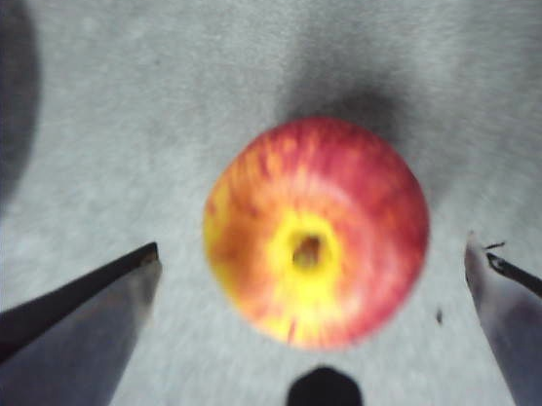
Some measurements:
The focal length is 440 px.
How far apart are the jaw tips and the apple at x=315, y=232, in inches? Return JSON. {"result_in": 0.4}
